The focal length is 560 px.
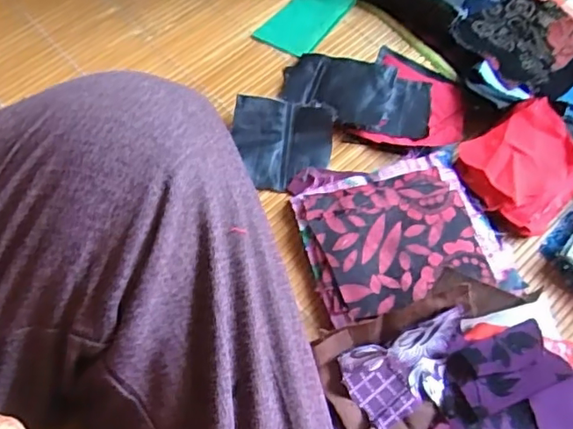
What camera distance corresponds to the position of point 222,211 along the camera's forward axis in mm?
246

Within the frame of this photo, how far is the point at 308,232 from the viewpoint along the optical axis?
1.264 ft

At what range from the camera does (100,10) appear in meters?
0.48

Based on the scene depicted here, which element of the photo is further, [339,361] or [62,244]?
[339,361]

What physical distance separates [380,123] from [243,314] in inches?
8.74

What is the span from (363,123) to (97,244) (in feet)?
0.82

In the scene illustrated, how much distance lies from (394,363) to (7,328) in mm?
231

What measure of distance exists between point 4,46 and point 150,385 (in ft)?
1.11

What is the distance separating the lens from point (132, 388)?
0.24m

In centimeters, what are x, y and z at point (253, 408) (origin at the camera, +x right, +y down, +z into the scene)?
(-1.5, 8.6, 24.5)

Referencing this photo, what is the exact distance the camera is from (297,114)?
16.81 inches

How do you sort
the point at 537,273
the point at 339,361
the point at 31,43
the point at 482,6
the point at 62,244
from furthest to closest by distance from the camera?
the point at 482,6 > the point at 31,43 > the point at 537,273 > the point at 339,361 > the point at 62,244

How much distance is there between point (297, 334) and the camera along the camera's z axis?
10.97 inches

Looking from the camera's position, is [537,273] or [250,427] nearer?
[250,427]

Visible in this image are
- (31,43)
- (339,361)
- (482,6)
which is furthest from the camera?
(482,6)

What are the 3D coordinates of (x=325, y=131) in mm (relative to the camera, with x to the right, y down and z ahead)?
(28, -62, 424)

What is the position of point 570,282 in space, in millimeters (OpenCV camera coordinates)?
(195, 47, 400)

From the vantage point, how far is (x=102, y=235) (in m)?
0.23

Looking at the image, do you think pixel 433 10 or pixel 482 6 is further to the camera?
pixel 482 6

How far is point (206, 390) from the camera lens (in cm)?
23.3

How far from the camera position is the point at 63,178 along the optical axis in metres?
0.22

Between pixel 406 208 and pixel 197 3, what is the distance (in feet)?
0.86

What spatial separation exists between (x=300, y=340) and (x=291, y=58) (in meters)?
0.26
